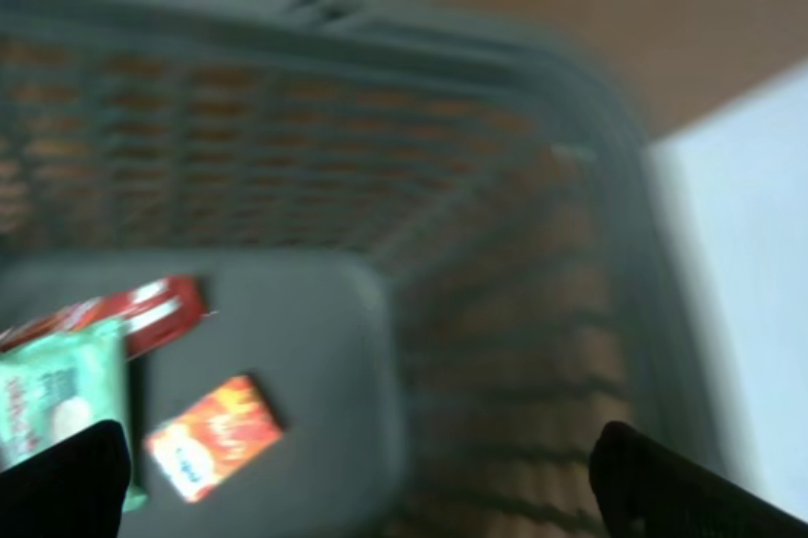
Query: Reading the picture like a line of English text, which of the orange snack bar at column 212, row 439 or the packet at column 49, row 382 would you reach last?
Result: The orange snack bar
Query: If this image were a map with north pointing down, which of the red pack at column 162, row 310 or the orange snack bar at column 212, row 439 would lie further north?
Result: The orange snack bar
Query: In a left-right flipped copy of this image, is the gripper to the right or left of the red pack at column 162, row 310?
Result: Left
Query: Sweeping across the picture rightward, which of the orange snack bar at column 212, row 439 or the packet at column 49, row 382 gets touched last?
Result: The orange snack bar
Query: Which way should the red pack at column 162, row 310 be pushed to move it toward the middle of the photo, right or left?
Result: Right
Query: If you rotated this photo by 180 degrees, would the orange snack bar at column 212, row 439 be the higher of the two, compared with the red pack at column 162, row 310?
Result: Yes
